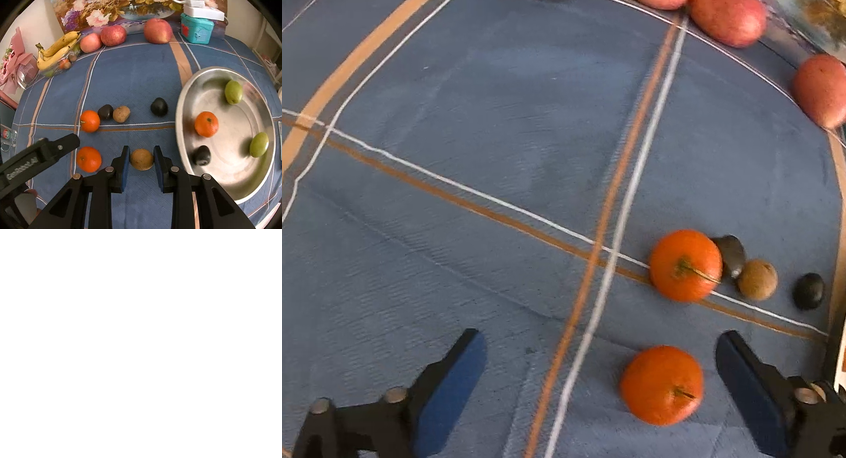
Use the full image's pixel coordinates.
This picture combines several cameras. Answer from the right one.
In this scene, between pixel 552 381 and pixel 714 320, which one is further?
pixel 714 320

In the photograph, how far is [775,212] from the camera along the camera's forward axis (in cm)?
17.9

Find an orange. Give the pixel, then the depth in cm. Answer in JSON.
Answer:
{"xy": [662, 385], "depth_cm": 11.3}

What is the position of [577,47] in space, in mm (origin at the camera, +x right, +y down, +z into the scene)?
(6, -133, 194)

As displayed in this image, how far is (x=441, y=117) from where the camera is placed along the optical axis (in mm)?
165

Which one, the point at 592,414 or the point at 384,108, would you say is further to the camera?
the point at 384,108

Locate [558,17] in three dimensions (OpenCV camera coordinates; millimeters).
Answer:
(-9, -171, 202)

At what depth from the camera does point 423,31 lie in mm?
184

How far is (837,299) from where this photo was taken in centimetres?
17.0

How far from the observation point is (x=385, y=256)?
13.9cm

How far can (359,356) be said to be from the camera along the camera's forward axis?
0.398 ft

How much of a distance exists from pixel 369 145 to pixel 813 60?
0.39 metres

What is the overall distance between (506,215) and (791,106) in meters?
0.28

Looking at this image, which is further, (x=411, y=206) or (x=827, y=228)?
(x=827, y=228)

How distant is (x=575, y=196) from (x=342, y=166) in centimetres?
14.5

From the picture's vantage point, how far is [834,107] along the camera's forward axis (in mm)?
190

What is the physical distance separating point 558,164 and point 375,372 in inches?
5.91

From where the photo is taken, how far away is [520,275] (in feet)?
0.48
